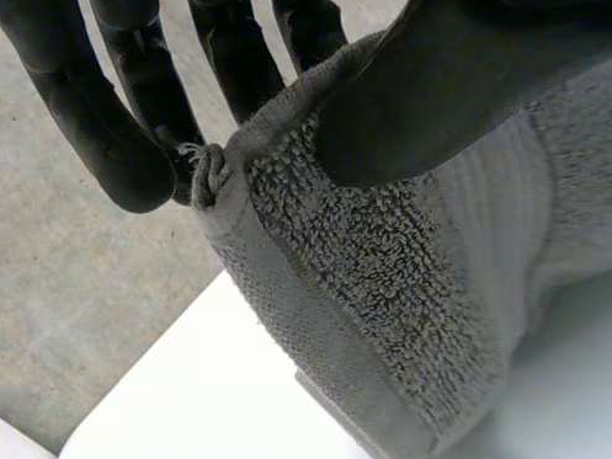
Depth estimate for the spot at pixel column 48, row 123, please.
655 millimetres

Depth estimate for the spot at pixel column 72, row 288, please.
694 millimetres

Depth estimate for the spot at pixel column 191, row 42, please.
722 millimetres

